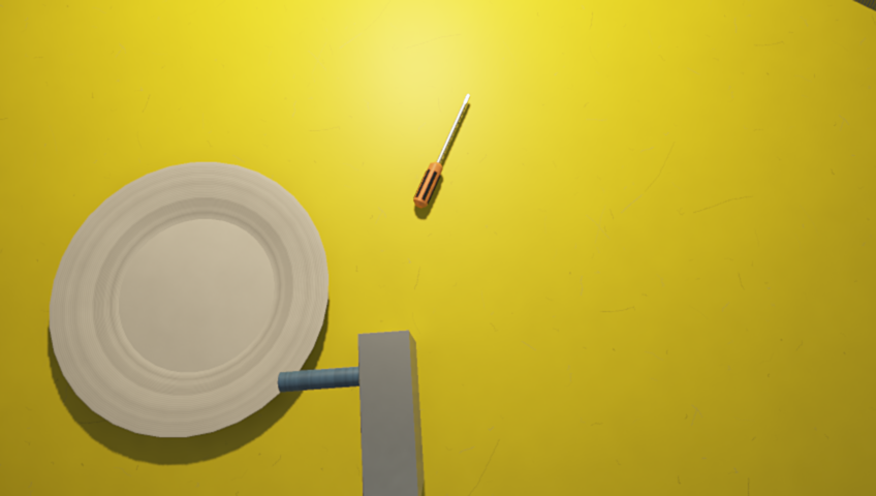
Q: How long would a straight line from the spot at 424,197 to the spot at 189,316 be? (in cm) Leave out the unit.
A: 22.7
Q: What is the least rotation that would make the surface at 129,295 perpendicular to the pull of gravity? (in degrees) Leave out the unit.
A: 0
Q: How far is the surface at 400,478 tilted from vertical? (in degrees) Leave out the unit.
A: 90
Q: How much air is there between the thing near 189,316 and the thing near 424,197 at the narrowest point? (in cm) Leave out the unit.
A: 8.8
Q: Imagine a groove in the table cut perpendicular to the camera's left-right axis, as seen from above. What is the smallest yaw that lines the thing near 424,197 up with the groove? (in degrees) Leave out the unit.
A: 24
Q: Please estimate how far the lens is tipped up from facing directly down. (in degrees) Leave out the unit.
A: 15
